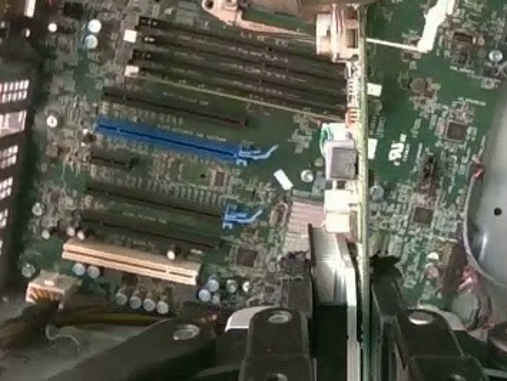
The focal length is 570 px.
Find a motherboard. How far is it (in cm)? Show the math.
Location: (284, 9)
Edge pixels: (44, 35), (503, 92)
Apparent size = √((503 - 44)² + (92 - 35)²) = 463 px
Actual size ≈ 29.0 cm
Depth = focal length · actual size / apparent size = 570 · 29.0 / 463 = 35.7 cm
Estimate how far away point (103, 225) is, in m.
0.357
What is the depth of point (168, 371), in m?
0.092
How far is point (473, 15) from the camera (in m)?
0.353
